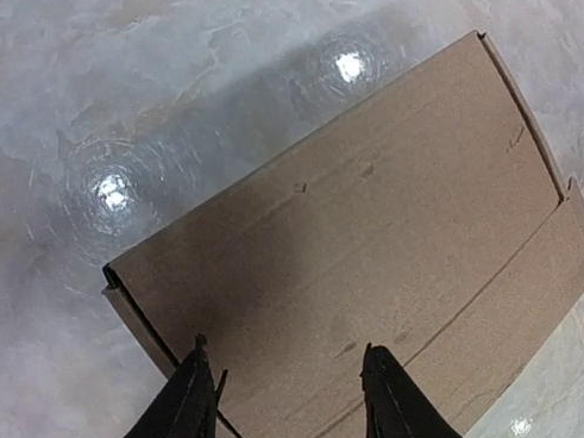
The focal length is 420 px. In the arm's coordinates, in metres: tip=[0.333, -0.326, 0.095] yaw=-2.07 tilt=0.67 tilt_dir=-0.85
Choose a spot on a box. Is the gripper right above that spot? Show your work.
Box: pixel (420, 229)
Going straight down, the gripper lands at: (260, 334)
Gap right in the image ≈ 0.060 m
Gap up in the image ≈ 0.032 m
Image right, in the arm's axes = (cos(yaw), sin(yaw)) = (cos(-2.07), sin(-2.07)) = (-0.479, -0.878)
Image up, in the arm's axes = (-sin(yaw), cos(yaw)) = (0.878, -0.479)
Move = gap right · image right + gap up · image up = 0.060 · (-0.479, -0.878) + 0.032 · (0.878, -0.479) = (-0.001, -0.068) m
New position = tip + move = (0.333, -0.326) + (-0.001, -0.068) = (0.332, -0.394) m
Length of the move = √((-0.001)² + (-0.068)²) = 0.068 m
Lined up (within 0.02 m)? 0.068 ≥ 0.02, so no
